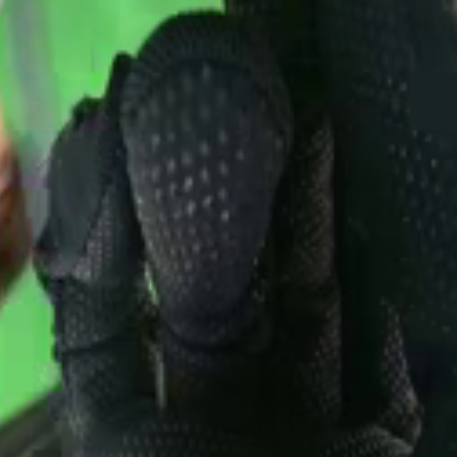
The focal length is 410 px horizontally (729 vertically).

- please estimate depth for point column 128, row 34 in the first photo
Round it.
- The depth is 45 in.
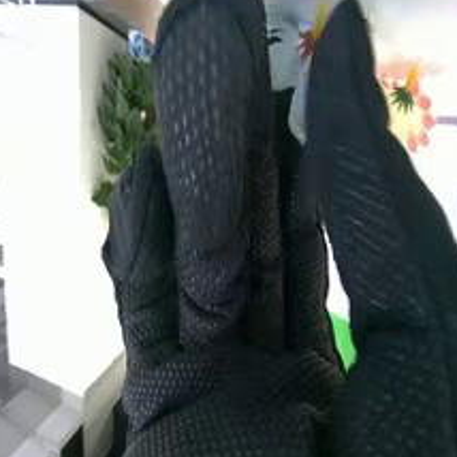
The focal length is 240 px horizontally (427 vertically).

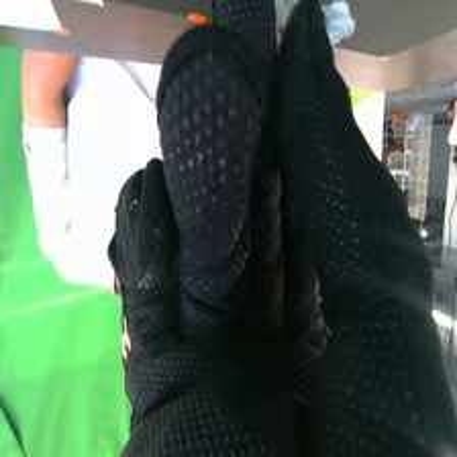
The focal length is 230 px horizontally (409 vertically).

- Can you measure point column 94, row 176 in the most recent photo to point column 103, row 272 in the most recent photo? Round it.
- 6 in
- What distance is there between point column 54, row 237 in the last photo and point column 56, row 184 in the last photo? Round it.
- 3 in or so.
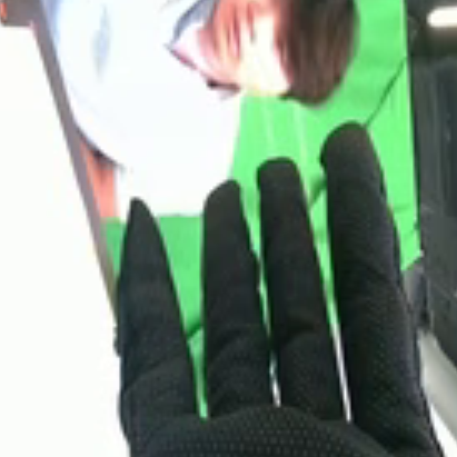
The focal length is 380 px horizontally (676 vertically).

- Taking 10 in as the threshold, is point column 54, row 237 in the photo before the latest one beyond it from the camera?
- Yes
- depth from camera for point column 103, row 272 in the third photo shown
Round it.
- It's roughly 25 in from the lens.
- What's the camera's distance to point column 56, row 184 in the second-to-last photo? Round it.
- Roughly 22 in from the viewpoint.
